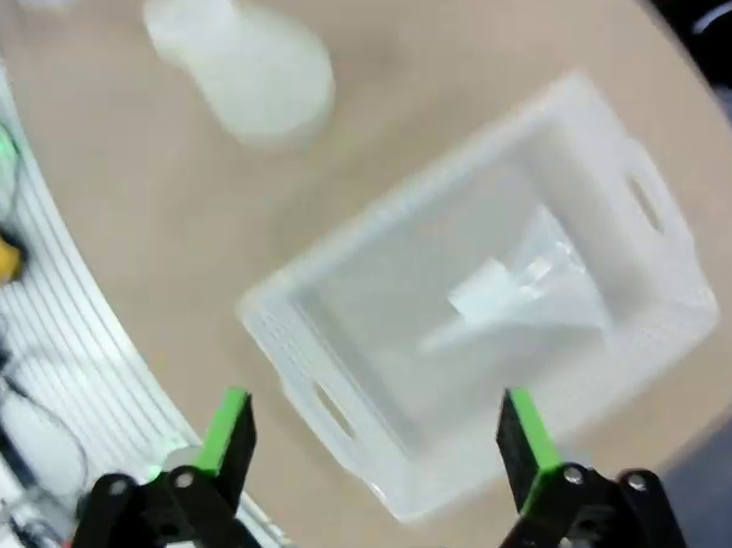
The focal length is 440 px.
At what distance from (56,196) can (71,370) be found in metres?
0.316

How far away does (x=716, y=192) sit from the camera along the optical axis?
31.4 centimetres

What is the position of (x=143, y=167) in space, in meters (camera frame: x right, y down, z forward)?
(-0.207, -0.100, 0.366)

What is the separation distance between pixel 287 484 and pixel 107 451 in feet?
1.259

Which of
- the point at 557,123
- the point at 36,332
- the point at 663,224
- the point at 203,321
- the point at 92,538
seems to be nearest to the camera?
the point at 92,538

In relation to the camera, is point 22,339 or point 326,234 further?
point 22,339

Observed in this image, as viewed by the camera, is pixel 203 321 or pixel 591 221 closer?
pixel 591 221

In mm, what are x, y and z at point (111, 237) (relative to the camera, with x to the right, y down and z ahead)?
(-246, -36, 377)

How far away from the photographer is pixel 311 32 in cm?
33.8

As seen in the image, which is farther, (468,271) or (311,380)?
(468,271)

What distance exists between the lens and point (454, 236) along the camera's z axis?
346mm

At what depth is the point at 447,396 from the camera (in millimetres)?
363

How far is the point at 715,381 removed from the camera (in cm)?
33.5

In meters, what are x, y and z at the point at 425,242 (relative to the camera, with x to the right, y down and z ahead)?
(0.047, -0.025, 0.348)

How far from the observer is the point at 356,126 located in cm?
34.3

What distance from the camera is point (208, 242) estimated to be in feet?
1.203

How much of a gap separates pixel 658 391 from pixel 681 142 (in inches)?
9.20

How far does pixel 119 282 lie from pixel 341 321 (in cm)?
22.3

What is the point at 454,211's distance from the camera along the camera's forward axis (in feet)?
1.127

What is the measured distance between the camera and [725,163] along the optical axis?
309 mm

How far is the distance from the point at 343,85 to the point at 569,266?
24.0 centimetres

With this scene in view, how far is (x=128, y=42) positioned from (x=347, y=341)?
1.206 feet

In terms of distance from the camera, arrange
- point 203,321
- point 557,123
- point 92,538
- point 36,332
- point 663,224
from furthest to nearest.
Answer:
point 36,332 > point 203,321 > point 557,123 > point 663,224 > point 92,538
